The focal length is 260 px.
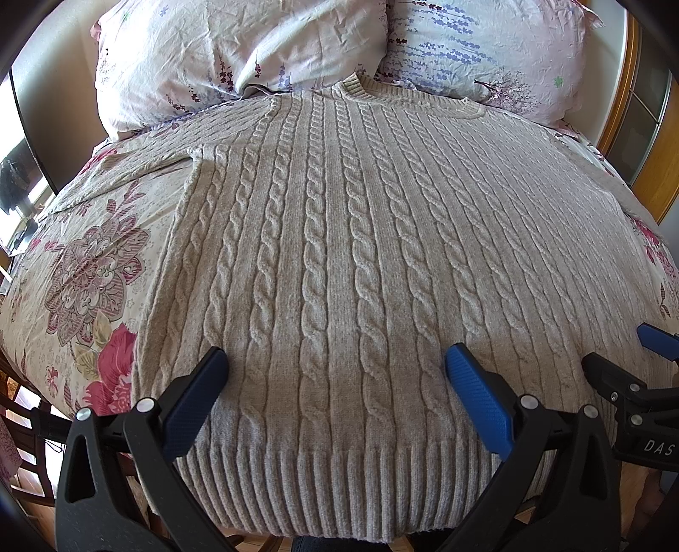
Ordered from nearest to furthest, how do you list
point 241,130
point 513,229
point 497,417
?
point 497,417 < point 513,229 < point 241,130

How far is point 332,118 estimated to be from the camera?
0.828 feet

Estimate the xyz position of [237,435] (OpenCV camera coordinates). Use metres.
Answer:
(-0.041, 0.065, 0.086)

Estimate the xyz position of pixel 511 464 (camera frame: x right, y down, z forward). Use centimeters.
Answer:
(4.1, 4.5, 3.9)

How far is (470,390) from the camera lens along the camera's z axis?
0.081 metres

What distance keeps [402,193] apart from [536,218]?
4.52 inches

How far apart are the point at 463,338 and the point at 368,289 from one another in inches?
2.03

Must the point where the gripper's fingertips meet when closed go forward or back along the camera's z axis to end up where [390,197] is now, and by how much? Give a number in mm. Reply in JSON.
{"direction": "forward", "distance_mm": 36}

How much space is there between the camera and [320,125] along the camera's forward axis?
0.241 meters

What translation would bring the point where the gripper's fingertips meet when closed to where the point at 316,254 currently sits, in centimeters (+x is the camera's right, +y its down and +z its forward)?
(-1.1, -4.7, 0.8)

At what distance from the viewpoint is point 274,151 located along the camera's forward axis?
0.195m

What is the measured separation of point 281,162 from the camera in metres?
0.187

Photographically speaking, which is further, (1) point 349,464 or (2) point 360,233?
(2) point 360,233

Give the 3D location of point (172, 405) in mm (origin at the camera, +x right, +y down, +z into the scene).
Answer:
(-52, 40, 63)

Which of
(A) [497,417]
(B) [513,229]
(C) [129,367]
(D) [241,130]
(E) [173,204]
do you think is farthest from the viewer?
(D) [241,130]

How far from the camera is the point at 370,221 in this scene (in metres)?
0.151

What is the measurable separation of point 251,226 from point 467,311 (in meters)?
0.131

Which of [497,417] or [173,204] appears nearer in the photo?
[497,417]

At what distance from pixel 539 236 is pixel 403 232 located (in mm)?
111

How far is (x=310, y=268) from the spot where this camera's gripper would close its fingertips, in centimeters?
4.2

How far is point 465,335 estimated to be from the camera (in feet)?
0.362

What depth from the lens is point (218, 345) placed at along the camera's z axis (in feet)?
0.363

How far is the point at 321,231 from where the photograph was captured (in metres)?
0.147

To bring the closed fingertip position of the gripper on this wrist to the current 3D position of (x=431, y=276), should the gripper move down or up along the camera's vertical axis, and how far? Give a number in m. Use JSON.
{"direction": "up", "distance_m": 0.035}

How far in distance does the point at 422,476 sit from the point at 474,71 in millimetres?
486

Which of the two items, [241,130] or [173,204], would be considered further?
[241,130]

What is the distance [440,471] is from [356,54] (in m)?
0.430
